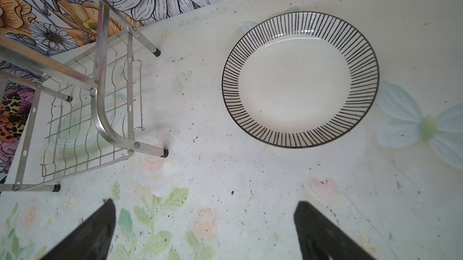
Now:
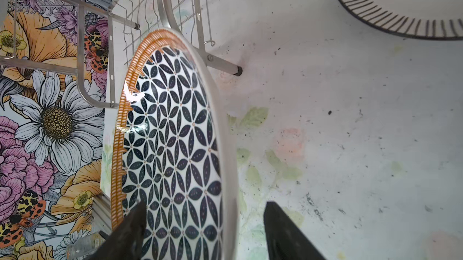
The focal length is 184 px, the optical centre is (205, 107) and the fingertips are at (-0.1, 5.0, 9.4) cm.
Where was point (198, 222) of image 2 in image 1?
out of view
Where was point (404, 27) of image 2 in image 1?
[264, 136]
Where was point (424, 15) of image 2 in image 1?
[275, 129]
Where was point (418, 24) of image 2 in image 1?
[271, 134]
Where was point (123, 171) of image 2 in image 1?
out of view
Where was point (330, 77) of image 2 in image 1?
[231, 163]
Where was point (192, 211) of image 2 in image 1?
out of view
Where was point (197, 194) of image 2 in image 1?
out of view
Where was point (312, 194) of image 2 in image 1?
out of view
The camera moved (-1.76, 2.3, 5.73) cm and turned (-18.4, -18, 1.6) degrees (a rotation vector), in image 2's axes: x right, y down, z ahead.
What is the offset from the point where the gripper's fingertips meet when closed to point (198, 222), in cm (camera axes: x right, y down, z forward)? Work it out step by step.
Match in image 1: out of view, so can't triangulate
Estimated depth ~ 13.5 cm
Right of the camera ~ -0.5 cm
Down from the camera ~ 7.9 cm
From the fingertips = (right, down, depth) - fingertips = (-0.5, 7.9, 13.5) - (-0.1, 5.0, 9.4) = (-0.4, 2.9, 4.1) cm
Is that point where the fingertips would close? no
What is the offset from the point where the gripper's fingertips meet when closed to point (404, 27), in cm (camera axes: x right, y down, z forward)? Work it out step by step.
Match in image 1: (264, 136)
Lens distortion: small
With the camera's turn undone = (264, 136) rotated by (18.4, 18, -1.6) degrees = (338, 73)
Disparity in x = 338 - 404 = -66 px
Pixels from centre = 338 - 205 = 133 px
Depth = (focal length * move right - pixels from centre * move ahead) / disparity = (184 * (-1.76) - 133 * 5.73) / (-66) = (-323.84 - 762.09) / (-66) = -1085.93 / (-66) = 16.5 cm
Right of the camera ~ 17.8 cm
Down from the camera ~ -6.7 cm
From the fingertips = (right, down, depth) - fingertips = (17.8, -6.7, 16.5) - (-0.1, 5.0, 9.4) = (17.9, -11.7, 7.1) cm
Is that point where the fingertips would close? no
